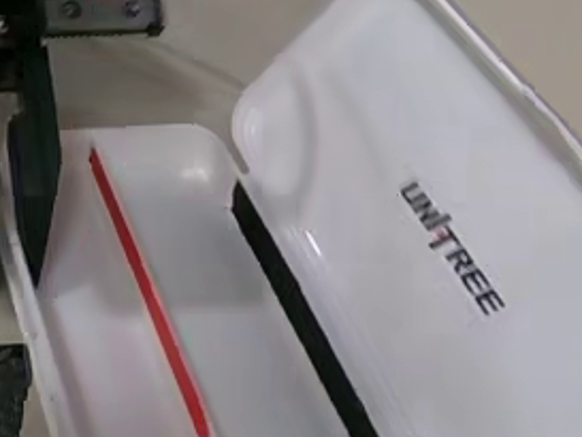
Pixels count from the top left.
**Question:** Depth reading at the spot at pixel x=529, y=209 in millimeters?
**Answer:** 247

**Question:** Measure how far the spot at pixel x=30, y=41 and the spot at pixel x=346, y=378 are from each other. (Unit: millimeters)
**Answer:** 145

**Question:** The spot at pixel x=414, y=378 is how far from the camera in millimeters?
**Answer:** 257

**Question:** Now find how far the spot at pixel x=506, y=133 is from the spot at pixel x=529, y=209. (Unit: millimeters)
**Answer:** 25

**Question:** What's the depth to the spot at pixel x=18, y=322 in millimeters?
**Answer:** 256

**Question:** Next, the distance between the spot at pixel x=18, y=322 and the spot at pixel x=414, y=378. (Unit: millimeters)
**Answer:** 124

